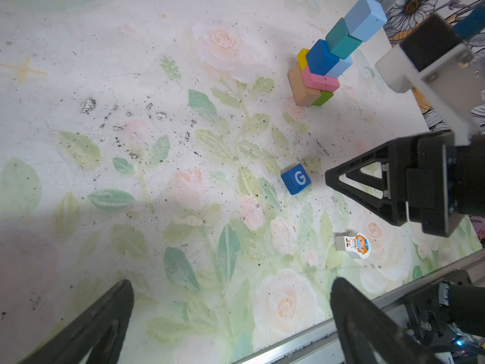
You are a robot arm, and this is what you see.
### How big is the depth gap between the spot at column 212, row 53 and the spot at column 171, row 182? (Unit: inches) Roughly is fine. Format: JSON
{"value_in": 3}

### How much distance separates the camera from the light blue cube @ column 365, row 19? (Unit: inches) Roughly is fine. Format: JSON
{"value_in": 10}

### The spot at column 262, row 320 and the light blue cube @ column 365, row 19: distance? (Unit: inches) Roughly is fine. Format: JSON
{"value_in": 13}

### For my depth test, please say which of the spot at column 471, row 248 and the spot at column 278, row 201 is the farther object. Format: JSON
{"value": "spot at column 471, row 248"}

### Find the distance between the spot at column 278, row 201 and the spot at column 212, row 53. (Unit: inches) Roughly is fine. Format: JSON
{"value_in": 9}

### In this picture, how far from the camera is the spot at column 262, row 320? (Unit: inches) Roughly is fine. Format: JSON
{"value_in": 9}

